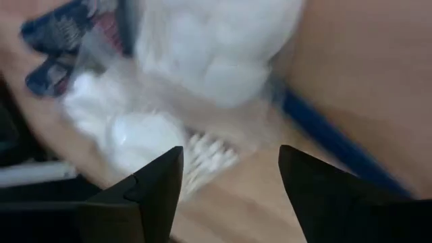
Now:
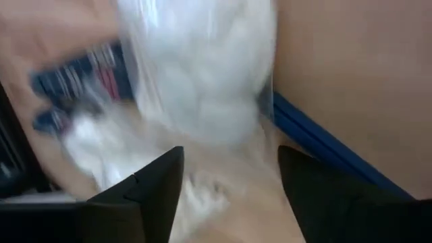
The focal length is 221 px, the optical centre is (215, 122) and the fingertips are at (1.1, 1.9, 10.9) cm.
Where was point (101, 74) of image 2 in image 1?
[103, 24]
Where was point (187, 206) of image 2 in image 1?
[197, 166]
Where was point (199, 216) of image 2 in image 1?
[209, 174]
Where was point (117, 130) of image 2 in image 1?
[122, 89]
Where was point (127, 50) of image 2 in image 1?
out of view
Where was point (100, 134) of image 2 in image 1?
[104, 94]
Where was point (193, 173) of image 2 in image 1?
[204, 130]
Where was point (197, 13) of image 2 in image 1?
out of view
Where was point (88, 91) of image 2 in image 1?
[89, 46]
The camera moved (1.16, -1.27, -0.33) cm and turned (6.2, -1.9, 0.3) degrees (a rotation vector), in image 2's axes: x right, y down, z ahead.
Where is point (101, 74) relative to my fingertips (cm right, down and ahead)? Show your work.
In image 1: (103, 24)
Lens distortion: small
With the camera's turn undone = (103, 24) rotated by (-6.2, 1.9, -0.3) degrees = (116, 53)
Disparity in y = 53 − 74 = -21 px
Pixels from centre = 53 − 122 = -69 px
Depth = (focal length × move down − pixels from centre × move ahead) ÷ disparity = (221 × (-1.27) − (-69) × (-0.33)) ÷ (-21) = (-280.67 − 22.77) ÷ (-21) = -303.44 ÷ (-21) = 14.4 cm
Right of the camera = (x − centre x) × depth ÷ focal length = (101 − 215) × 14.4 ÷ 221 = -7.4 cm
Down from the camera = (y − centre y) × depth ÷ focal length = (74 − 122) × 14.4 ÷ 221 = -3.1 cm
From the fingertips = (right, down, depth) − fingertips = (-7.4, -3.1, 14.4) − (1.1, 1.9, 10.9) = (-8.5, -5.0, 3.5) cm
Is that point where the fingertips would close? no
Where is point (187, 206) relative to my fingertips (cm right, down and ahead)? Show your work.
In image 1: (197, 166)
Lens distortion: small
With the camera's turn undone = (197, 166) rotated by (-6.2, 1.9, -0.3) degrees = (204, 191)
Disparity in x = 204 − 187 = 17 px
Pixels from centre = 204 − 215 = -11 px
Depth = (focal length × move right − pixels from centre × move ahead) ÷ disparity = (221 × 1.16 − (-11) × (-0.33)) ÷ 17 = (256.36 − 3.63) ÷ 17 = 252.73 ÷ 17 = 14.9 cm
Right of the camera = (x − centre x) × depth ÷ focal length = (187 − 215) × 14.9 ÷ 221 = -1.9 cm
Down from the camera = (y − centre y) × depth ÷ focal length = (206 − 122) × 14.9 ÷ 221 = 5.7 cm
From the fingertips = (right, down, depth) − fingertips = (-1.9, 5.7, 14.9) − (1.1, 1.9, 10.9) = (-3.0, 3.8, 4.0) cm
Is that point where the fingertips would close? no
